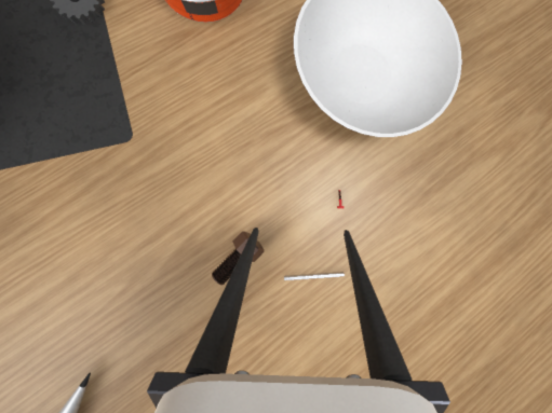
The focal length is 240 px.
Q: to point at the marker seen at x=68, y=411 how must the gripper move in left right and up down
Roughly is fine.
A: Left by 0.19 m and down by 0.15 m
Q: left/right distance from the fingertips to the bolt seen at x=230, y=262
Roughly is fine.
A: Left by 0.06 m
Q: Does the driver bit appear on the left or right relative to the tool tip?
A: Right
Q: Looking at the image, how far left or right of the fingertips is the bowl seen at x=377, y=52? Roughly is fine.
A: Right by 0.08 m
